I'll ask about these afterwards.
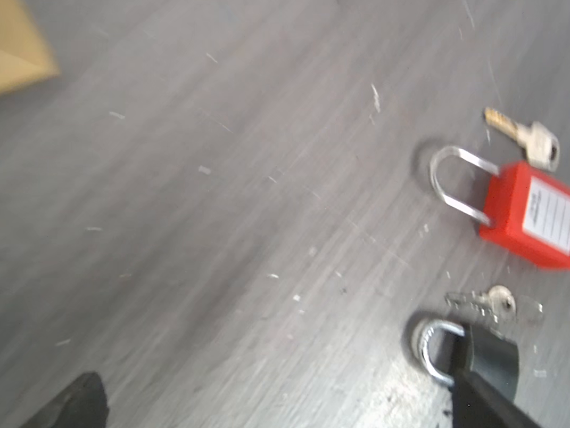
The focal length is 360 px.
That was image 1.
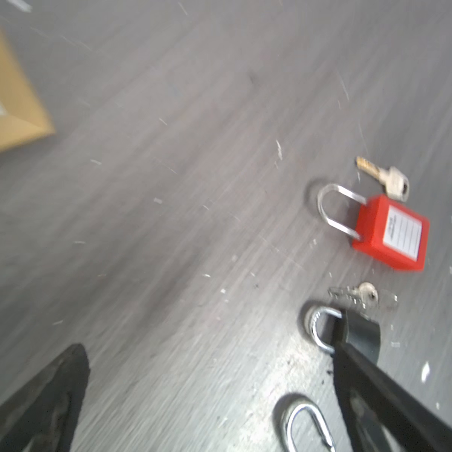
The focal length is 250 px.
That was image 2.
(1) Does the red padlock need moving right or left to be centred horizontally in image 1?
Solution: Left
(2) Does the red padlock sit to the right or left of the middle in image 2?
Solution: Right
